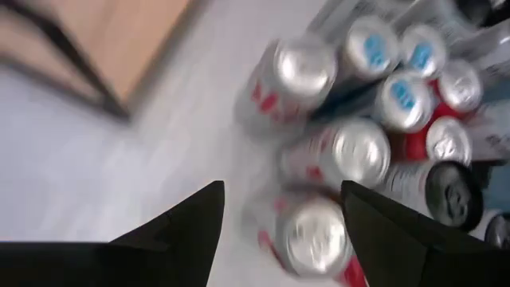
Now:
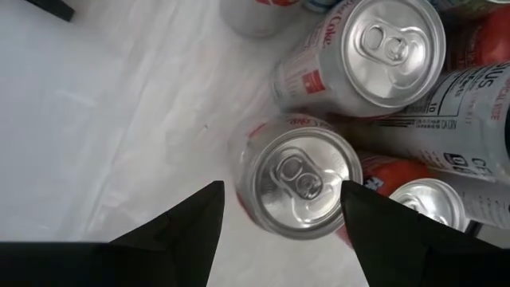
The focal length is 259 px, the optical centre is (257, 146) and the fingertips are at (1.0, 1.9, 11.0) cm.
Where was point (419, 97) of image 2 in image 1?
[379, 180]
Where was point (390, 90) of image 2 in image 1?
[362, 175]
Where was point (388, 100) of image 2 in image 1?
[362, 181]
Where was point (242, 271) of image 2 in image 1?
out of view
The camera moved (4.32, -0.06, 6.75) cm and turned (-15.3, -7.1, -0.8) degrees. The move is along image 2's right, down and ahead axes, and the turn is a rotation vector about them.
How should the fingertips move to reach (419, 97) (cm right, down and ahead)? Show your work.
Same point in image 1: (379, 180)
Lens distortion: small, but the point shifts too little to triangulate reliably
Estimated depth ≈ 12.1 cm
Right of the camera = (x − centre x) × depth ÷ focal length = (419 − 257) × 12.1 ÷ 259 = 7.6 cm
Down from the camera = (y − centre y) × depth ÷ focal length = (97 − 146) × 12.1 ÷ 259 = -2.3 cm
From the fingertips = (right, down, depth) − fingertips = (7.6, -2.3, 12.1) − (1.0, 1.9, 11.0) = (6.6, -4.2, 1.1) cm
Between the fingers? no
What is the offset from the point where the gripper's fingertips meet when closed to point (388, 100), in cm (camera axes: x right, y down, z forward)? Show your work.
Same point in image 1: (362, 181)
Lens distortion: small, but the point shifts too little to triangulate reliably
Estimated depth ≈ 11.9 cm
Right of the camera = (x − centre x) × depth ÷ focal length = (388 − 257) × 11.9 ÷ 259 = 6.0 cm
Down from the camera = (y − centre y) × depth ÷ focal length = (100 − 146) × 11.9 ÷ 259 = -2.1 cm
From the fingertips = (right, down, depth) − fingertips = (6.0, -2.1, 11.9) − (1.0, 1.9, 11.0) = (5.0, -4.0, 0.9) cm
Between the fingers? no
